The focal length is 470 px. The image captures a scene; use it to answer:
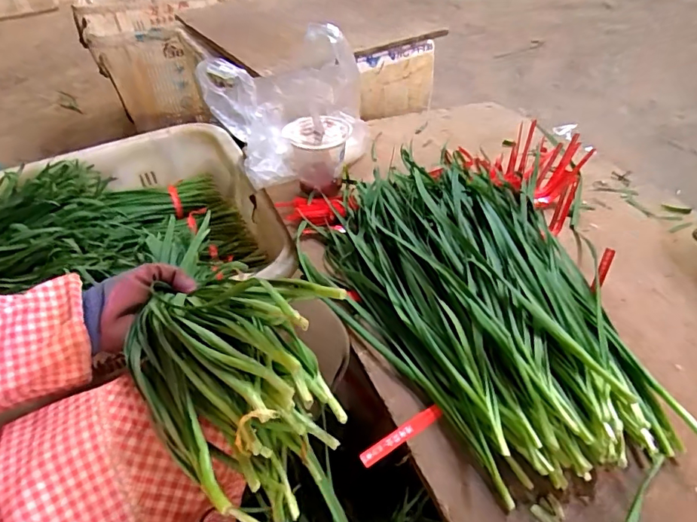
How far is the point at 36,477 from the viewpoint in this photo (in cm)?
35.4

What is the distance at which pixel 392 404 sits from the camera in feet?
1.374

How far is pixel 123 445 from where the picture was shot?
363mm

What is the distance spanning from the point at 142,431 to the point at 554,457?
313 millimetres

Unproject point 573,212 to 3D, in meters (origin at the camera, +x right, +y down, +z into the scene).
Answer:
(0.294, -0.064, 0.612)

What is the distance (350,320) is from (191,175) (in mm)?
545

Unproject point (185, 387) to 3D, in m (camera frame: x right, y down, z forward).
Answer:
(-0.112, 0.087, 0.329)

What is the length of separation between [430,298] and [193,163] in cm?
60.2

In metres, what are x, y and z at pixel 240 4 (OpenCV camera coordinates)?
(-0.308, -0.735, 1.319)

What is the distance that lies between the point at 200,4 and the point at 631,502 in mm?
1461

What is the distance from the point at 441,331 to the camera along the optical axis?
1.425ft

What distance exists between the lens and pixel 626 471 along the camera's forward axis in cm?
37.4

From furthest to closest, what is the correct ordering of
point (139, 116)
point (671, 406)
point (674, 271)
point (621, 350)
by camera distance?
1. point (139, 116)
2. point (674, 271)
3. point (621, 350)
4. point (671, 406)

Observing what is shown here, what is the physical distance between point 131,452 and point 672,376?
0.471m

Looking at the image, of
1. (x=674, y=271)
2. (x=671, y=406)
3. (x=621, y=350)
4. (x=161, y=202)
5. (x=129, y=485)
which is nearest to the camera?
(x=129, y=485)

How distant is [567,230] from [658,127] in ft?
4.238

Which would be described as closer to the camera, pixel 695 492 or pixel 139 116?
pixel 695 492

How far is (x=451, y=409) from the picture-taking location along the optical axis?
15.95 inches

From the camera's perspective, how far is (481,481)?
0.371 metres

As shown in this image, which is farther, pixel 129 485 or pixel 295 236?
pixel 295 236

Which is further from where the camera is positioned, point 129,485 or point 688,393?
point 688,393

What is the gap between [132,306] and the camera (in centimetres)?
46.2

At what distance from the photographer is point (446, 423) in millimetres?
405
